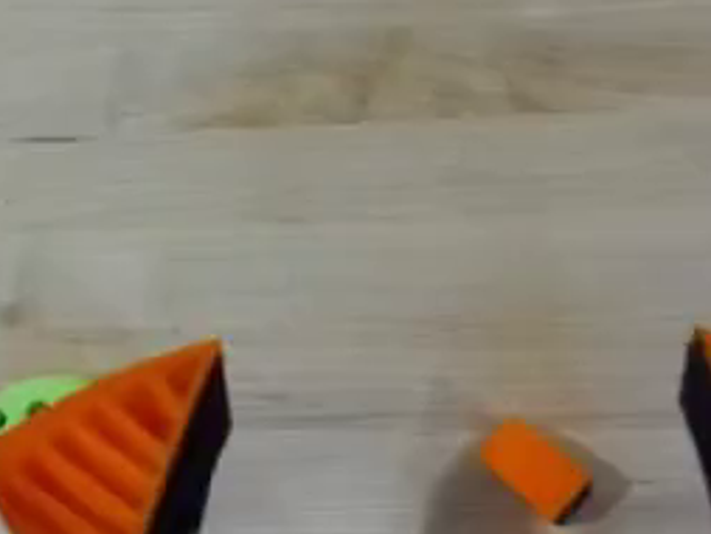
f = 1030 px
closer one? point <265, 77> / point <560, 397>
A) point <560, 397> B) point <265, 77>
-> A) point <560, 397>
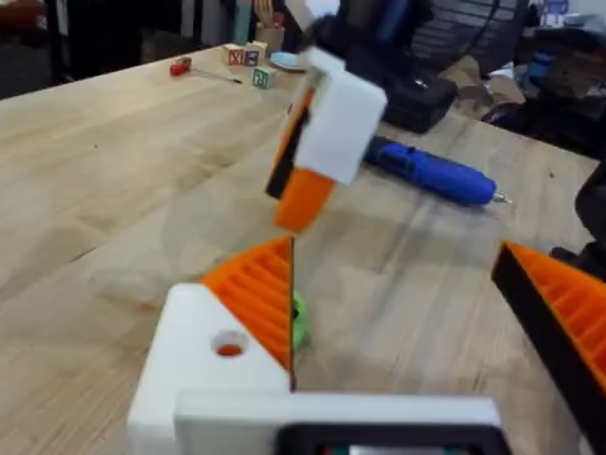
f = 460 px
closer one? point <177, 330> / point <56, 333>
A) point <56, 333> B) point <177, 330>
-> B) point <177, 330>
